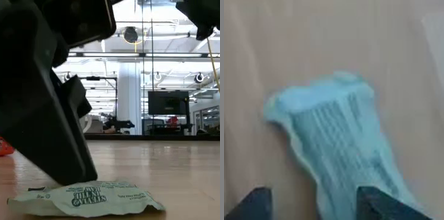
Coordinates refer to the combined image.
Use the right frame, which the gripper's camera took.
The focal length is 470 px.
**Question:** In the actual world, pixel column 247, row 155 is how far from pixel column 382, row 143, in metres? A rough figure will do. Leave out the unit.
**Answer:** 0.04

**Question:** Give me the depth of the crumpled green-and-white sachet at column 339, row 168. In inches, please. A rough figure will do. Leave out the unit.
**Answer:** 5

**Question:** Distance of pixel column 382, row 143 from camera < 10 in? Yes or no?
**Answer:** Yes

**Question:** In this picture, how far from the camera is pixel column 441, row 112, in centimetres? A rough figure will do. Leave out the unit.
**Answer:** 14

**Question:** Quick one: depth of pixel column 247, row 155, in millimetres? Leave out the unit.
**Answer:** 111

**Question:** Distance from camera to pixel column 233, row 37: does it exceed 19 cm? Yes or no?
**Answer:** No

